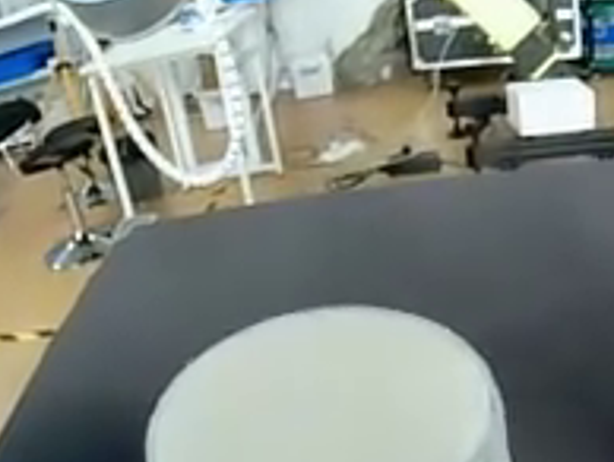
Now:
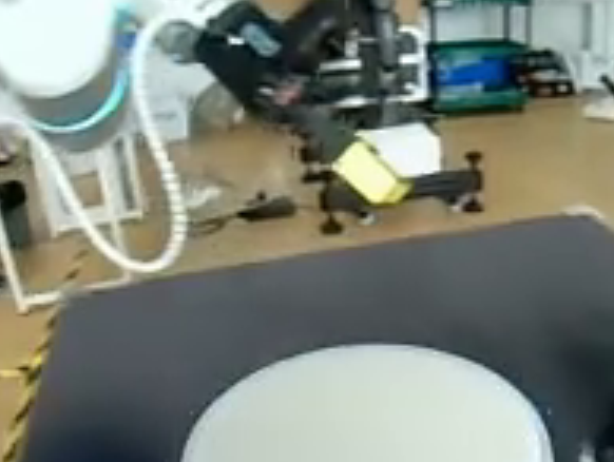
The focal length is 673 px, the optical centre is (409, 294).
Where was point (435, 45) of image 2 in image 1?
[589, 1]
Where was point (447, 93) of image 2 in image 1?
[604, 51]
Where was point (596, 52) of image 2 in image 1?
out of view
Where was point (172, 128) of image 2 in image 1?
[316, 83]
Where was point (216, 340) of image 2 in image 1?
[293, 278]
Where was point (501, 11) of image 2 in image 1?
out of view
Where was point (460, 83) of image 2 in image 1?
out of view
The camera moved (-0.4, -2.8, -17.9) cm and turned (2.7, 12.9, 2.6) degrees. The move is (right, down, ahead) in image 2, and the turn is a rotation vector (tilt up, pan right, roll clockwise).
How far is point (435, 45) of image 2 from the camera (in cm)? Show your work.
Match in image 1: (589, 1)
Lens distortion: too large to triangulate
Depth ≈ 403.7 cm
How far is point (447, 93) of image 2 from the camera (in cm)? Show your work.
Match in image 1: (604, 51)
Lens distortion: too large to triangulate
Depth ≈ 404.1 cm
